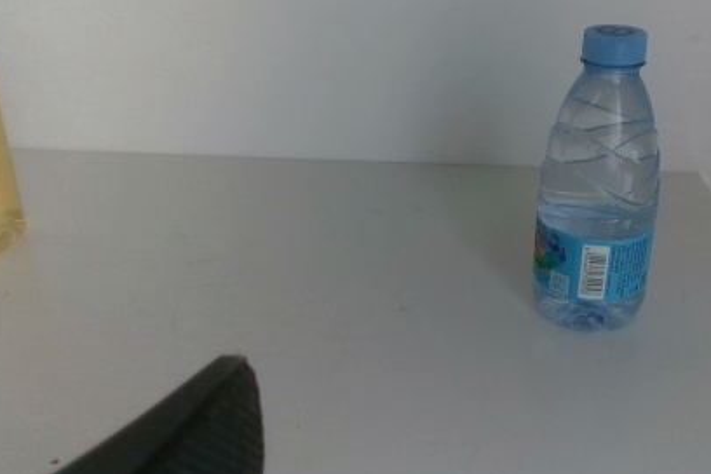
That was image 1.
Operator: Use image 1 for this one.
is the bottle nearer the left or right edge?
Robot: right
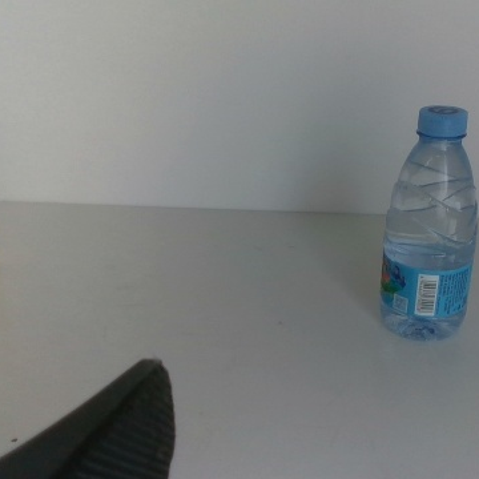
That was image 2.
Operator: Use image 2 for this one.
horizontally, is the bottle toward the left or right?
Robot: right
